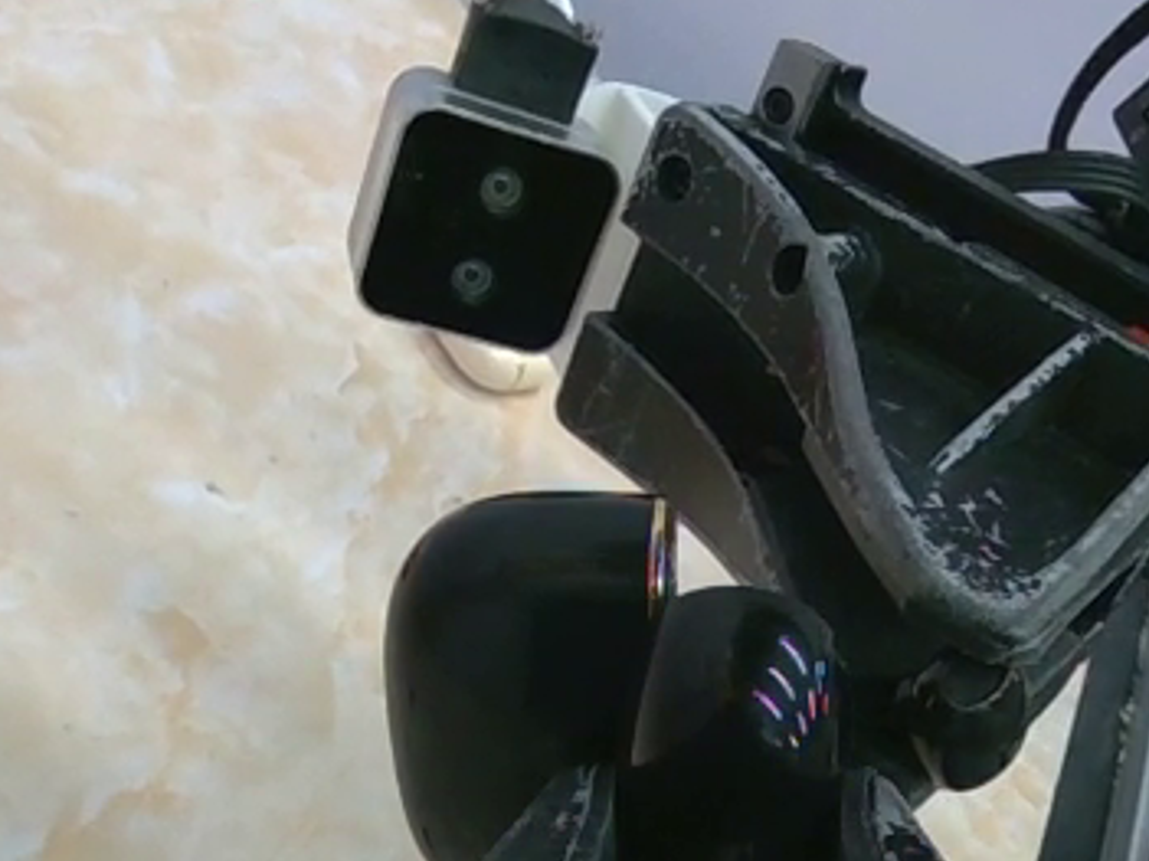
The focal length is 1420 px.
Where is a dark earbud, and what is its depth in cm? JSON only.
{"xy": [731, 787], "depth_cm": 12.9}
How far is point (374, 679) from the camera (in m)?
0.42
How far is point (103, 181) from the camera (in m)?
0.48
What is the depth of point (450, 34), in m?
0.66
